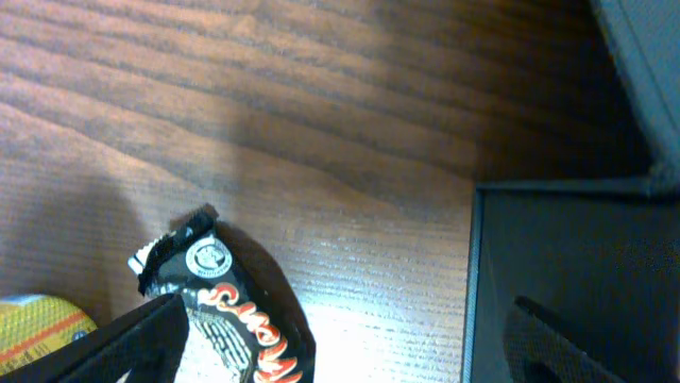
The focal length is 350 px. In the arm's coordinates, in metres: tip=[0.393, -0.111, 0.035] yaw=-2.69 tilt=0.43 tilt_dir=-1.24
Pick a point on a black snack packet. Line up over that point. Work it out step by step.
Black snack packet: at (185, 265)
Where the gripper would land: (334, 272)
Error right in the image: about -0.053 m
Error up in the image: about 0.007 m
Image right, in the arm's axes = (cos(yaw), sin(yaw)) = (cos(-2.69), sin(-2.69)) = (-0.900, -0.436)
Image up, in the arm's axes = (-sin(yaw), cos(yaw)) = (0.436, -0.900)
Move = error right * image right + error up * image up = -0.053 * (-0.900, -0.436) + 0.007 * (0.436, -0.900) = (0.051, 0.017) m
New position = tip + move = (0.393, -0.111) + (0.051, 0.017) = (0.444, -0.094) m
Distance to move = sqrt(0.051^2 + 0.017^2) = 0.054 m
Lined up already (within 0.02 m)? 0.054 >= 0.02, so no
